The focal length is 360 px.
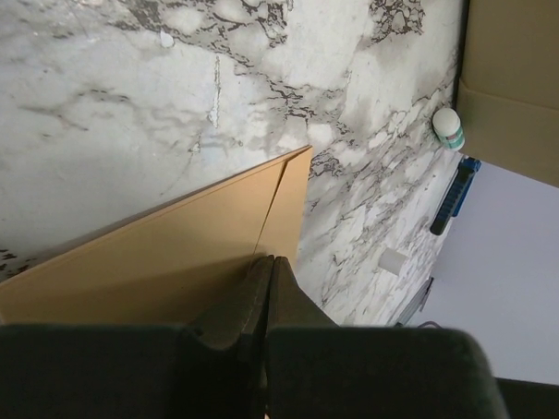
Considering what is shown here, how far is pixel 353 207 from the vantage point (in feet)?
0.70

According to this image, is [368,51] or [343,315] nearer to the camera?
[368,51]

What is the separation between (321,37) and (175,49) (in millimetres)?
61

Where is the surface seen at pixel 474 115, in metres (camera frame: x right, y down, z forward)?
(0.166, -0.080, 0.305)

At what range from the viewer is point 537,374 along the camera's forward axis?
72.0 cm

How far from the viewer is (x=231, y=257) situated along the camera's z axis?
0.417ft

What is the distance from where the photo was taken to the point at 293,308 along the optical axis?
9.0 centimetres

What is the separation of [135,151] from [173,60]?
2.2cm

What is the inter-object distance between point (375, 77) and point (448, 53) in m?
0.12

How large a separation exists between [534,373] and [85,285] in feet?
3.01

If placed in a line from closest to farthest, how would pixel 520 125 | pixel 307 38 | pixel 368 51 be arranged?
pixel 307 38, pixel 368 51, pixel 520 125

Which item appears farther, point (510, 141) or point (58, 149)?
point (510, 141)

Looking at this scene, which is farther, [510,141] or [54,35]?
[510,141]

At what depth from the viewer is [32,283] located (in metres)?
0.07

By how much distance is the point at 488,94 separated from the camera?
0.28 metres

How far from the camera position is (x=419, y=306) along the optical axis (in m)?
0.82

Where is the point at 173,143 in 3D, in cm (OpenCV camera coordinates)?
(-2.6, -1.6, 9.1)

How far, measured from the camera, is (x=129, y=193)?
0.283ft

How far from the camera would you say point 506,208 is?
0.69 metres

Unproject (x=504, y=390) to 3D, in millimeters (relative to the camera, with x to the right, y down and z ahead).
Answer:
(76, 61, 117)

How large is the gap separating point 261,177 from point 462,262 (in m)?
0.75

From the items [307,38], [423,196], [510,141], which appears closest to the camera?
[307,38]

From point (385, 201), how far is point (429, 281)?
2.027 ft
